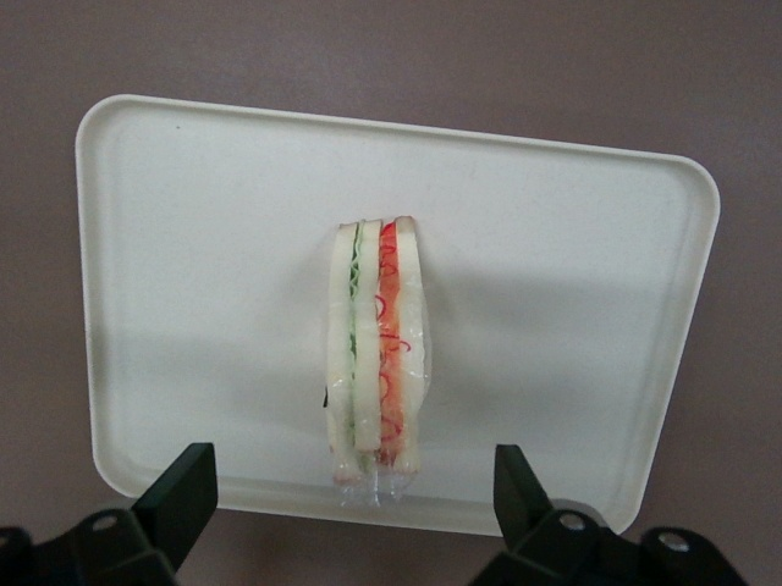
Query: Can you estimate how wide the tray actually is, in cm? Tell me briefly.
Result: The physical width of the tray comes out to 26.9 centimeters.
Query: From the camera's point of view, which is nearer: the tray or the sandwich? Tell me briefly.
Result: Of the tray and the sandwich, the lower depth value goes to the sandwich.
